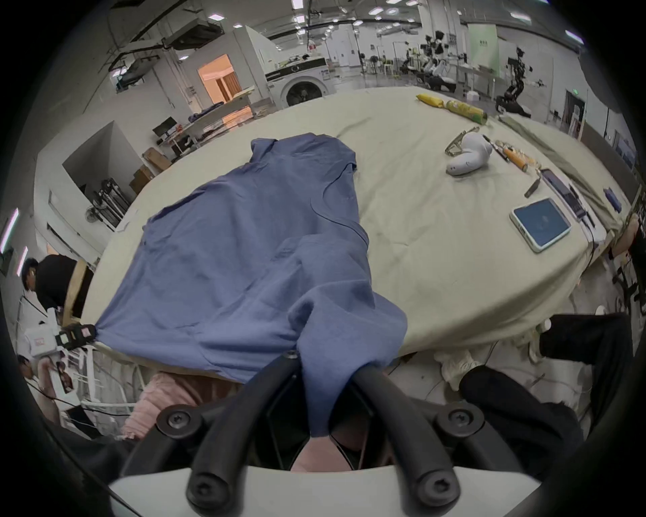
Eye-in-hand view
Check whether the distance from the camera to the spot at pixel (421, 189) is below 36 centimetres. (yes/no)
yes
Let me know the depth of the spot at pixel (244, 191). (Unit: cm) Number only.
36.7
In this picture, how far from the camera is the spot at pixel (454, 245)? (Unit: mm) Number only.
202
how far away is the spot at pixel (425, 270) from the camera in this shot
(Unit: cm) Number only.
19.8
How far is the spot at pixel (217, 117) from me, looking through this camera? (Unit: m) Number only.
1.343
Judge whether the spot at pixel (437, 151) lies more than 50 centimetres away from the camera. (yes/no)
no
